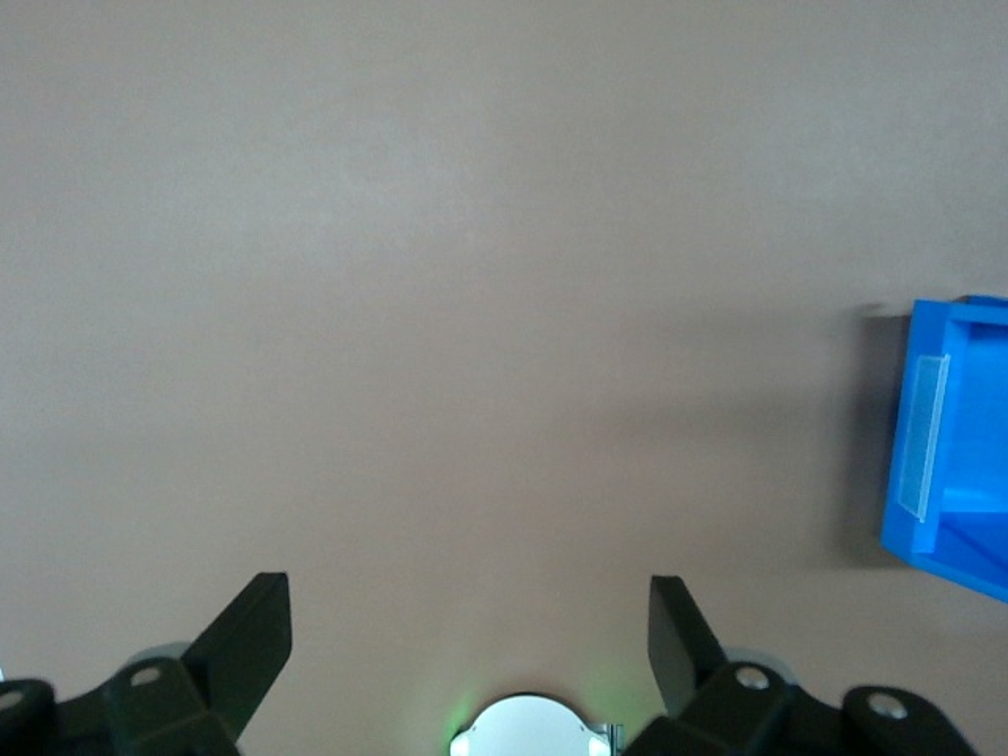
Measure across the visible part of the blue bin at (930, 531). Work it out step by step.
Physical size ~ 24.5 cm
Opposite edges: (945, 303), (945, 577)
Apparent size = 577 - 303 = 274 px
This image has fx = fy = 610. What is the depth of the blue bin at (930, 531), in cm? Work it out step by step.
Depth = focal length * physical size / apparent size = 610 * 24.5 / 274 = 54.5 cm
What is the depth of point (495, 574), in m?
0.675
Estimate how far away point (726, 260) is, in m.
0.582
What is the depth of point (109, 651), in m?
0.746
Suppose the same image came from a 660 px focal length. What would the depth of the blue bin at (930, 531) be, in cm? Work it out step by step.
Depth = focal length * physical size / apparent size = 660 * 24.5 / 274 = 59.0 cm
